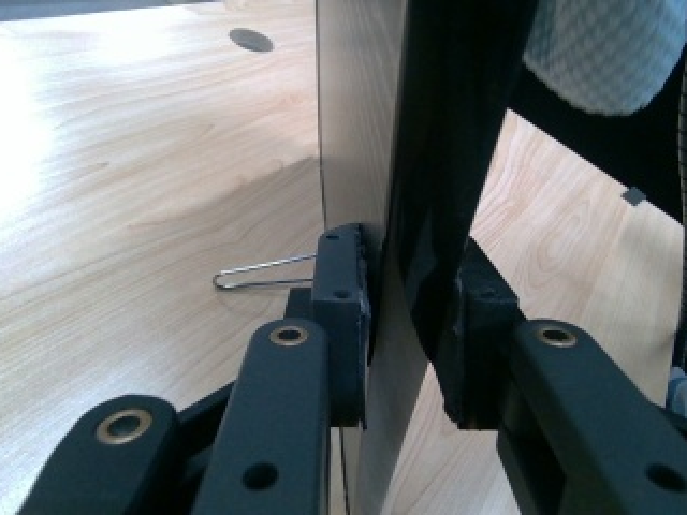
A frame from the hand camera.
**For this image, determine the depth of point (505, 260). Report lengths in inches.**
Roughly 16 in from the viewpoint.

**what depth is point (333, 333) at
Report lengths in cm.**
Estimated at 8 cm.

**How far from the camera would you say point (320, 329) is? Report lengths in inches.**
Roughly 3 in.

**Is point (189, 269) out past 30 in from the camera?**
No

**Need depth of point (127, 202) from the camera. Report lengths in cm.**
It's about 31 cm away.

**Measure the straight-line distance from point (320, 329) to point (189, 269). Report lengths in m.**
Straight line: 0.23 m.

